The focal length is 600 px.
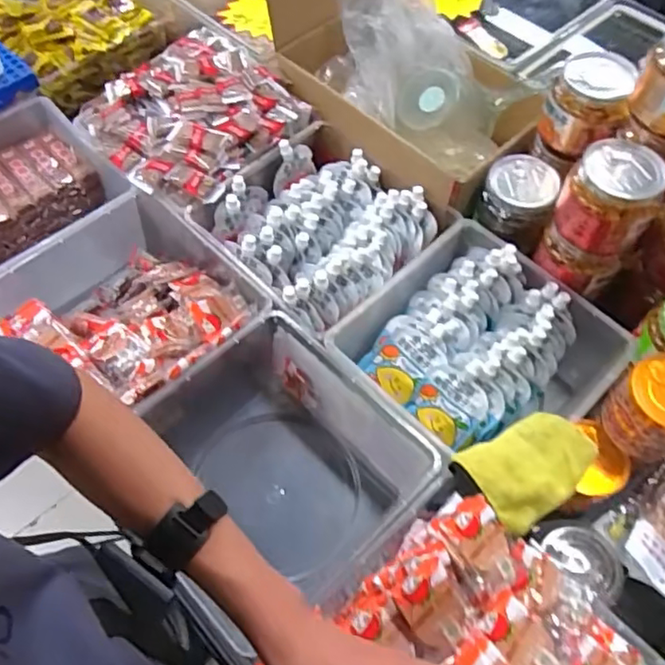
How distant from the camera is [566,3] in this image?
1.084 metres

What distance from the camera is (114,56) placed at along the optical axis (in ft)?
3.534

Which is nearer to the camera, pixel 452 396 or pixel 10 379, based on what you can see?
pixel 10 379

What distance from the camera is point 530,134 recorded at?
2.964 ft

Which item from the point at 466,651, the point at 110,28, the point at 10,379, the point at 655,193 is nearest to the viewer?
the point at 10,379

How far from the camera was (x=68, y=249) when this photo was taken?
3.186 feet

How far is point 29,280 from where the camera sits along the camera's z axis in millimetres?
981

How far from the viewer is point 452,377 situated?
0.782 m

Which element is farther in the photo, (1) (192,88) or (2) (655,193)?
(1) (192,88)

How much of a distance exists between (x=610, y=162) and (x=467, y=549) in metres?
0.484

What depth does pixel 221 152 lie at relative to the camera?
0.882m

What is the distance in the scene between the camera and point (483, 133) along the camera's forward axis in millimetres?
971

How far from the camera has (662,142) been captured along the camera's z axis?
71.3cm

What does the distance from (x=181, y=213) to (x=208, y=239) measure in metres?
0.074

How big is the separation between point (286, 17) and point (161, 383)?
697 millimetres

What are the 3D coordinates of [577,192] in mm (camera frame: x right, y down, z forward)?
(299, -170, 734)

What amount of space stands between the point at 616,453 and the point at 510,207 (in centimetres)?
34.8

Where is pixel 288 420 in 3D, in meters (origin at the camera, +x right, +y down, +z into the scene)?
(-0.062, 0.126, 0.852)

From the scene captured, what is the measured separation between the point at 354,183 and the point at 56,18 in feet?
2.001

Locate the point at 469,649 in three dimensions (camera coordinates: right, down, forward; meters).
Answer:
(0.126, 0.291, 0.539)

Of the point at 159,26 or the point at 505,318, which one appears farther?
the point at 159,26

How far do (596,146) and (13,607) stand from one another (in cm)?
72.8

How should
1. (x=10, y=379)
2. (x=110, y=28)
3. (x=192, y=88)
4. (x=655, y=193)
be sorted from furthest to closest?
(x=110, y=28)
(x=192, y=88)
(x=655, y=193)
(x=10, y=379)
